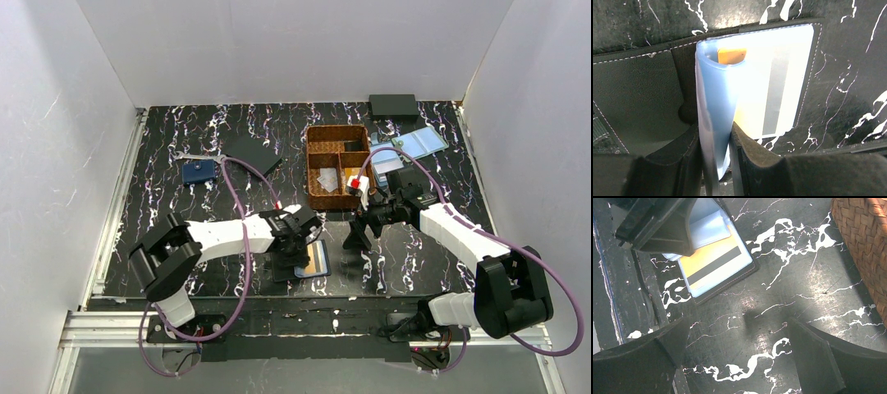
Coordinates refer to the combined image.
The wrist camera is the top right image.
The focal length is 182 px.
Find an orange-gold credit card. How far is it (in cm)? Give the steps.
Pixel: (732, 54)
Edge pixels: (717, 56), (745, 56)
Size in the image = 745 - 717 = 28 px
True size ~ 1.9 cm
Distance from the camera = focal length * true size / size in the image = 182 * 1.9 / 28 = 12.3 cm
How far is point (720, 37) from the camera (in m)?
0.113
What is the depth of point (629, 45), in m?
0.105
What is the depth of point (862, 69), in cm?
15.7
